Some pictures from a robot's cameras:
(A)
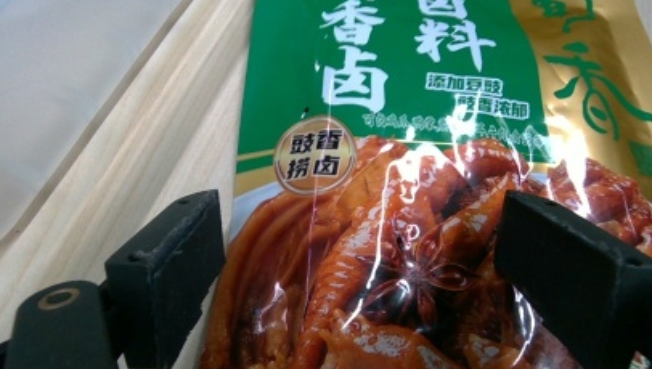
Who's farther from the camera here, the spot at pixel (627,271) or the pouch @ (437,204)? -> That would be the pouch @ (437,204).
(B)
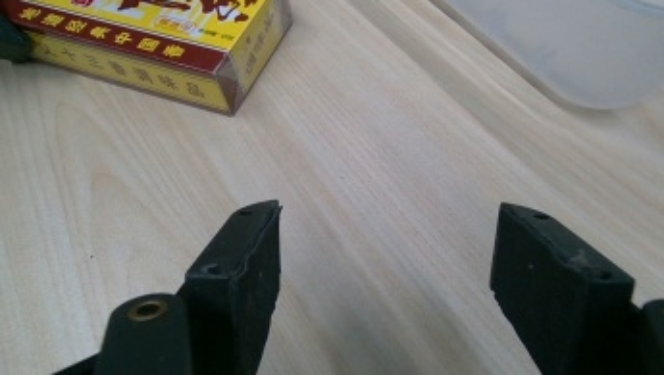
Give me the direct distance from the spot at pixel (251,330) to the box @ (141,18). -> Best guess: 5.5 inches.
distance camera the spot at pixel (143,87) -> About 6.8 inches from the camera.
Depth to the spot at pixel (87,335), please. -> Approximately 5.1 inches.
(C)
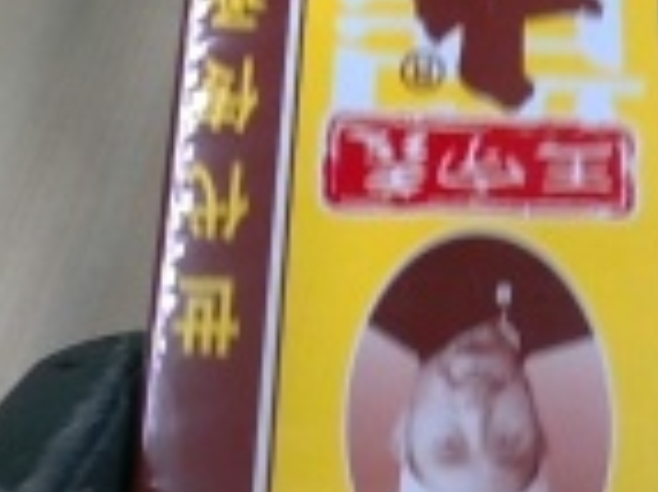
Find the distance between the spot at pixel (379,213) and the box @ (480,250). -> I'd say 0.4 inches.
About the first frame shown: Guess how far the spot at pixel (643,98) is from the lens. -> I'd estimate 5.1 inches.
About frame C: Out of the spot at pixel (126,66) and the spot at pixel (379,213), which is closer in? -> The spot at pixel (379,213) is closer to the camera.
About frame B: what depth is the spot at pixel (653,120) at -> 6.1 inches from the camera.
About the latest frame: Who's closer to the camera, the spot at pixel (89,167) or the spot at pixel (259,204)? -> The spot at pixel (259,204), I think.
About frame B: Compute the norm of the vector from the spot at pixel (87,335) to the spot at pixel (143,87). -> approx 3.8 inches
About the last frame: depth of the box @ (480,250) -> Around 3.3 inches.
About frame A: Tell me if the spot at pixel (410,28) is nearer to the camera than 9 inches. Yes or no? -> Yes
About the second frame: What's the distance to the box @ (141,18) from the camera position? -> Depth: 6.4 inches.
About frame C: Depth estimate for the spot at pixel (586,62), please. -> It's about 3.5 inches away.
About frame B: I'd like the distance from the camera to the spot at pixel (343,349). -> The camera is 4.8 inches from the spot at pixel (343,349).
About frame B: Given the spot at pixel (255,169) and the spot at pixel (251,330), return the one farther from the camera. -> Probably the spot at pixel (255,169).
